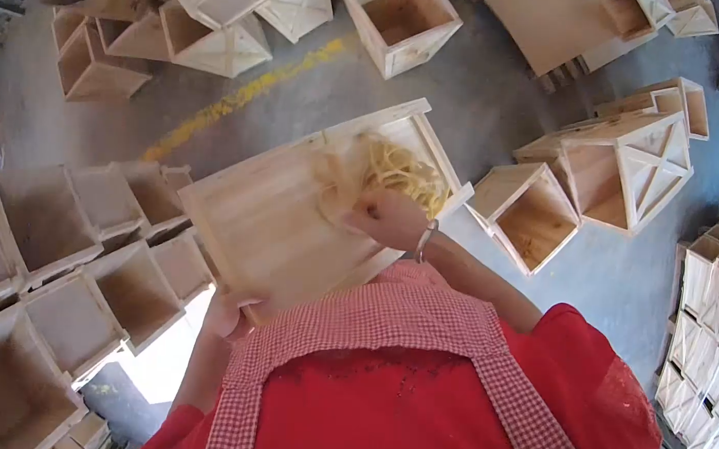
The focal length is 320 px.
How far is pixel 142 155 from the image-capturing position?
1.24 m

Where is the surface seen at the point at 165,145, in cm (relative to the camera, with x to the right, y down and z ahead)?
(-89.8, -37.8, 124.4)

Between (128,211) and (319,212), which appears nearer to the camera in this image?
(319,212)

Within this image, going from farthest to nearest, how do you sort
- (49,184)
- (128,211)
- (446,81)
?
1. (446,81)
2. (128,211)
3. (49,184)

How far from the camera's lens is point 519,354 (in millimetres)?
219

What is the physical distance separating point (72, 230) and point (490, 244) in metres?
1.47

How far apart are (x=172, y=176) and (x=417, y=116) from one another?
0.89 m

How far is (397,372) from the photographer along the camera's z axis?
208 mm

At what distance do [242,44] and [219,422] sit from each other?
1.11m

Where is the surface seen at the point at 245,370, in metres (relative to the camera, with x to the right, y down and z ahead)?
(-0.089, 0.117, 0.221)

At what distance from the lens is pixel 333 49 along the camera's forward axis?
1.14 m

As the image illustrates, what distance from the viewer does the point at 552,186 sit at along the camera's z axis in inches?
33.01

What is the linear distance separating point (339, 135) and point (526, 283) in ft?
4.33

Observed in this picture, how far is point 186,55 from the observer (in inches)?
31.56

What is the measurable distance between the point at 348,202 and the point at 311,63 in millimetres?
946

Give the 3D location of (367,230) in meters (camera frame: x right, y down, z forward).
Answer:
(0.012, 0.008, 0.450)

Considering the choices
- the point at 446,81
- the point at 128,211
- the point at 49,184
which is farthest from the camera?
the point at 446,81

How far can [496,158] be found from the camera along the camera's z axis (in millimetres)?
1215

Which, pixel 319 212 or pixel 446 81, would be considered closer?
pixel 319 212

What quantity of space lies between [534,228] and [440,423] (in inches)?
39.18

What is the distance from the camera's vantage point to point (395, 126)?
0.53 metres

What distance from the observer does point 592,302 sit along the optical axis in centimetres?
133.0
